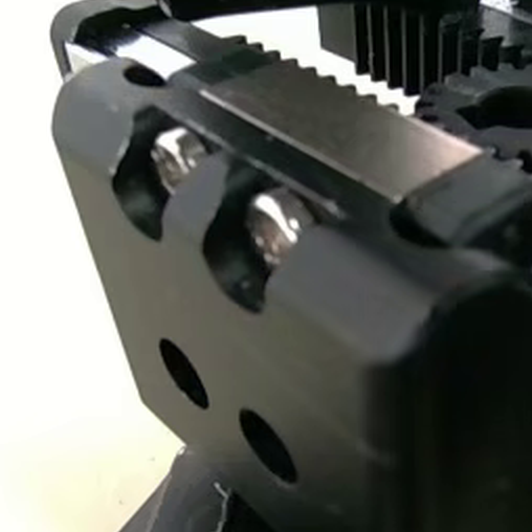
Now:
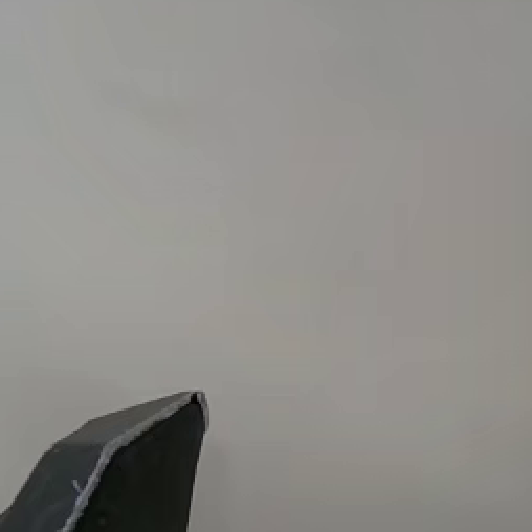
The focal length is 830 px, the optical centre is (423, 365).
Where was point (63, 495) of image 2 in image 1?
on the gripper
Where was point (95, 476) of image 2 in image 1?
on the gripper
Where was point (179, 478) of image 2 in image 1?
on the gripper
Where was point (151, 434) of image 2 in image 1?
on the gripper
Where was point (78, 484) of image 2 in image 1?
on the gripper
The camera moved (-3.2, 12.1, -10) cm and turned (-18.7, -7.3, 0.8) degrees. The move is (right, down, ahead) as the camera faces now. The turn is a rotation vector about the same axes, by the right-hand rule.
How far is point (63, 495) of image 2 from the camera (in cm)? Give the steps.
In image 1: it moves with the camera, so can't triangulate
Estimated depth ≈ 6.8 cm
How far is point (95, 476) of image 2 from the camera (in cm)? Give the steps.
In image 1: it moves with the camera, so can't triangulate
Estimated depth ≈ 7.1 cm
